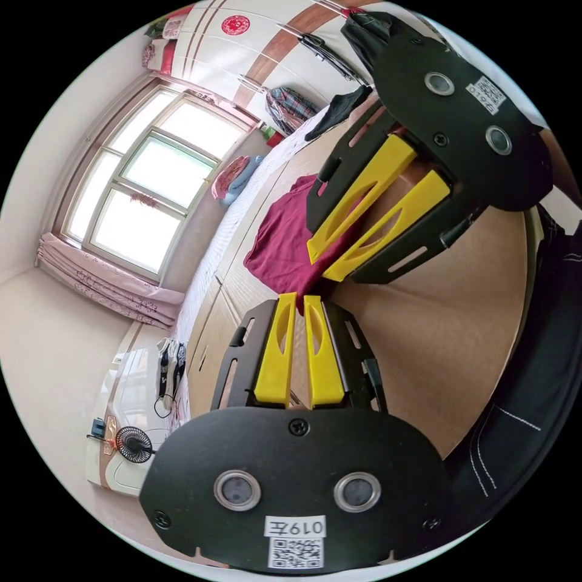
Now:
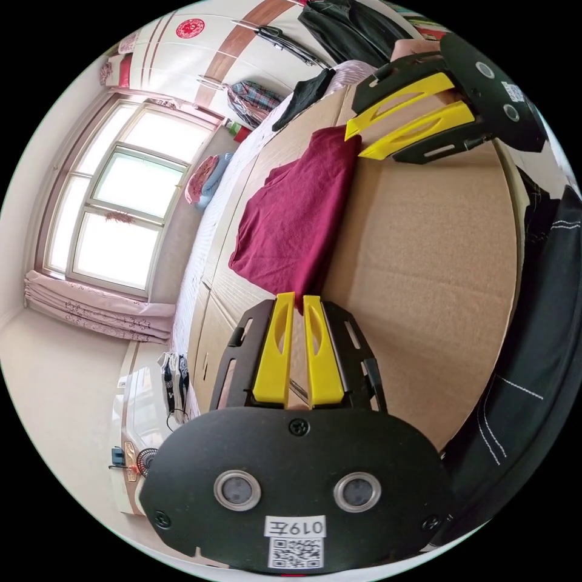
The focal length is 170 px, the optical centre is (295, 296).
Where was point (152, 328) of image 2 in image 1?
[158, 312]
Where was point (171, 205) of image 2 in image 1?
[196, 197]
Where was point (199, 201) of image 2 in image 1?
[225, 198]
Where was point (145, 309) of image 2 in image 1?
[155, 293]
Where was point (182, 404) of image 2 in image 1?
[173, 391]
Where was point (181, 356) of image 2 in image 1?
[181, 344]
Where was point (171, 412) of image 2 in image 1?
[160, 396]
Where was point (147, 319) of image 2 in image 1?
[154, 302]
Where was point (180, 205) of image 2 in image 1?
[206, 198]
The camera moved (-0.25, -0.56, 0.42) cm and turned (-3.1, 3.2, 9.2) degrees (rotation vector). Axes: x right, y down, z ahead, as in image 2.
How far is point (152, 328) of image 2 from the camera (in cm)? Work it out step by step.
Same point in image 1: (158, 312)
Lens distortion: too large to triangulate
Depth ≈ 248.7 cm
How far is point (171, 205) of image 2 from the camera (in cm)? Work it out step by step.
Same point in image 1: (196, 197)
Lens distortion: too large to triangulate
Depth ≈ 254.9 cm
